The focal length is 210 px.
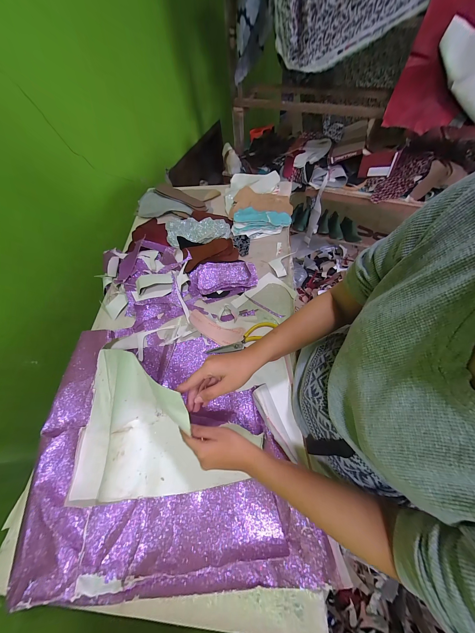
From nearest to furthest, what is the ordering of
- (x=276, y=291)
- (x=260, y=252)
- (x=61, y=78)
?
1. (x=276, y=291)
2. (x=260, y=252)
3. (x=61, y=78)

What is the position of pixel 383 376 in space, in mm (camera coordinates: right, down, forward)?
(158, 64, 227)

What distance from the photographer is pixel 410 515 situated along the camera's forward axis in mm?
233

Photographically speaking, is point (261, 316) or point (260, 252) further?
point (260, 252)

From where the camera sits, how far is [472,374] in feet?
0.526

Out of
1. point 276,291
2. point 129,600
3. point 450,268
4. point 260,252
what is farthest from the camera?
point 260,252

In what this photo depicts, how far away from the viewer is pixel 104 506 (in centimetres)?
41.3

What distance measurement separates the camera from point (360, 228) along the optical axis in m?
1.422

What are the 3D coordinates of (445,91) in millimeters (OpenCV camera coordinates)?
(706, -764, 711)

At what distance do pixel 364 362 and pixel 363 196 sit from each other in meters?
1.083

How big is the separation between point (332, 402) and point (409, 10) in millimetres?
1200

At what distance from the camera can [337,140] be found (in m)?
1.117

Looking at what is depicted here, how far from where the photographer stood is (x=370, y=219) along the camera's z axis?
5.915 feet

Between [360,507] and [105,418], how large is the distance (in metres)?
0.525

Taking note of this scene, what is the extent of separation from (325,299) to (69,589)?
64.8 cm

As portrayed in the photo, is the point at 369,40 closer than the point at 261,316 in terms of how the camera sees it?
No

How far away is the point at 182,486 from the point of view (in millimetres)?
432

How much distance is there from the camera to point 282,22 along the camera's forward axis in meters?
0.756

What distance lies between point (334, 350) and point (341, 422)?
13.0 cm

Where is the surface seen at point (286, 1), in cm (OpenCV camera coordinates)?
(16.2, -104.5, 69.5)

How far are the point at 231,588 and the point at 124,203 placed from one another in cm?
141.2

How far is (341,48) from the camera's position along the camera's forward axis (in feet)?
2.474

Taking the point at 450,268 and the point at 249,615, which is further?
the point at 249,615
